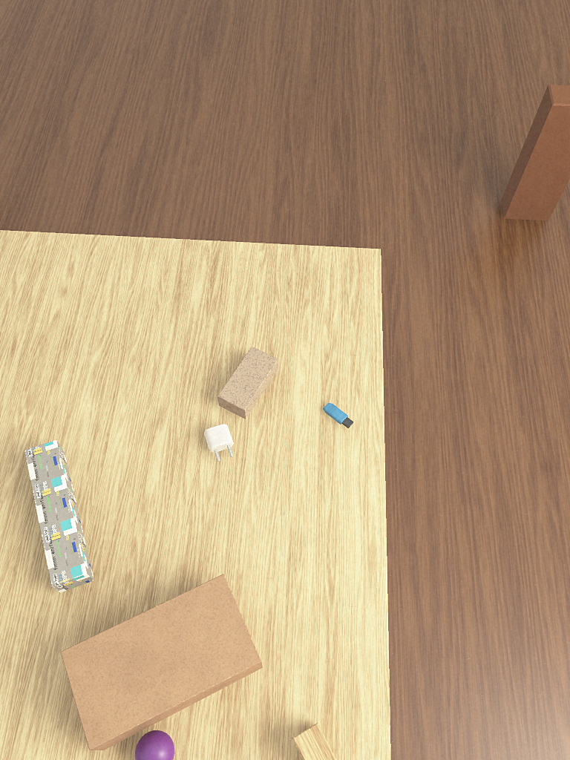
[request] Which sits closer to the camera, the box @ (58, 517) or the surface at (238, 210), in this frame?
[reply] Looking at the box @ (58, 517) and the surface at (238, 210), the camera sits closer to the box @ (58, 517).
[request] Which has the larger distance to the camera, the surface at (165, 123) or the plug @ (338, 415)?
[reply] Comparing the surface at (165, 123) with the plug @ (338, 415), the object at greater depth is the surface at (165, 123).
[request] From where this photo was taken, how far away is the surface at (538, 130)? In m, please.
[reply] From where the picture was taken, the surface at (538, 130) is about 1.80 m away.
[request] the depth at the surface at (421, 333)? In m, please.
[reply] From the viewpoint of this photo, the surface at (421, 333) is 1.86 m away.
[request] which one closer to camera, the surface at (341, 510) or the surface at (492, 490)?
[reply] Between the surface at (341, 510) and the surface at (492, 490), the one more in the foreground is the surface at (341, 510).
